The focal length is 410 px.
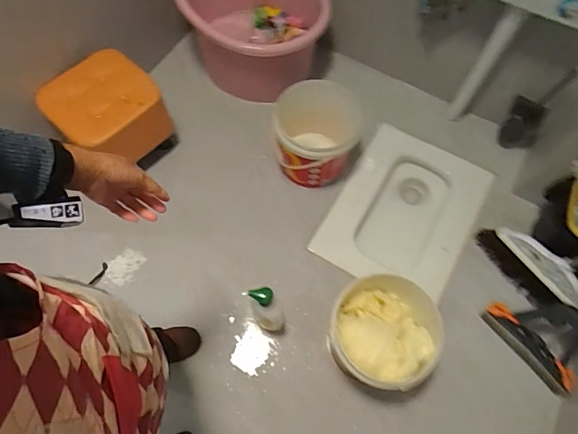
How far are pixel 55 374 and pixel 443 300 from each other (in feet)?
3.844

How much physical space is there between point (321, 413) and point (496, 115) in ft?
3.635

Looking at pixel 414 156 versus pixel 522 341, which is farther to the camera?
pixel 414 156

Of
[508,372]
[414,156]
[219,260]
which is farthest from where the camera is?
[414,156]

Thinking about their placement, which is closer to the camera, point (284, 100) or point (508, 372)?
point (508, 372)

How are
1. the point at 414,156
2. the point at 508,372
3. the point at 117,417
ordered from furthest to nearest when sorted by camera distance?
the point at 414,156, the point at 508,372, the point at 117,417

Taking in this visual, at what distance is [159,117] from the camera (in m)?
1.263

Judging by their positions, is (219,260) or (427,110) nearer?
(219,260)

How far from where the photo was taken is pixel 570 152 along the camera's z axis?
44.17 inches

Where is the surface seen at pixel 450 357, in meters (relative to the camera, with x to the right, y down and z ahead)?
(0.451, 0.392, 1.142)

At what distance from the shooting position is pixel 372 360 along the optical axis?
96.3cm

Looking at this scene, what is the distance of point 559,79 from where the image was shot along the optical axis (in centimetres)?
116.9

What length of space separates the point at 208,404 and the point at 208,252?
0.435 meters

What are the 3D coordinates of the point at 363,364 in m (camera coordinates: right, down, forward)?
(0.174, 0.345, 0.961)

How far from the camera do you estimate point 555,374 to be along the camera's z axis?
43.03 inches

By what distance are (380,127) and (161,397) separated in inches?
45.28

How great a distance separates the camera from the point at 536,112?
128.9 cm

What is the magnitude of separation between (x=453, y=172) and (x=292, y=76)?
0.639 m

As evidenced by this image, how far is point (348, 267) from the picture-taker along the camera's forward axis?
1273 mm

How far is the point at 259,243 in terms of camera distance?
1302mm

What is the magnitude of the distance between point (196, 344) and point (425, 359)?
61.9 centimetres

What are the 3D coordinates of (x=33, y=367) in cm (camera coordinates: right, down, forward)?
(-15.7, 9.2, 25.2)

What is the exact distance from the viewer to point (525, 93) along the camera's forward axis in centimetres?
126.6
